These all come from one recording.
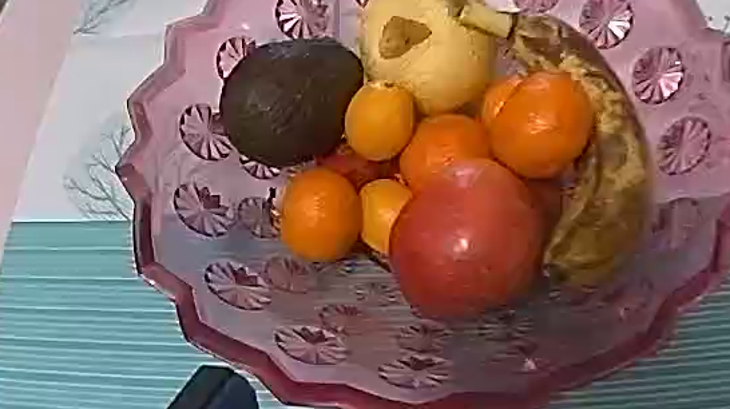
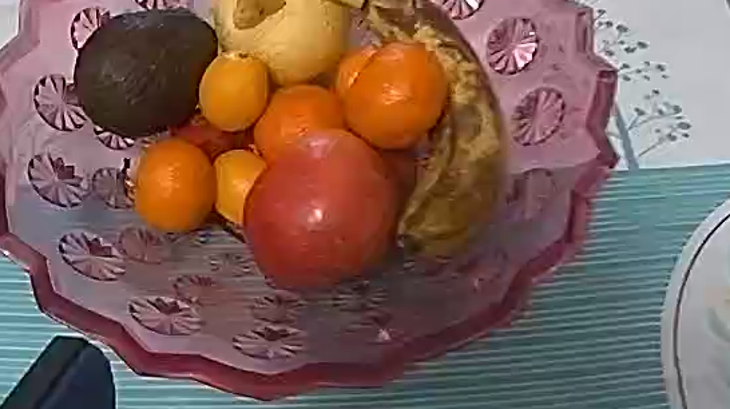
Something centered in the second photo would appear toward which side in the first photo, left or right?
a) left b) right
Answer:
b
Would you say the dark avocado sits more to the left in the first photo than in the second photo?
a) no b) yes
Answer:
a
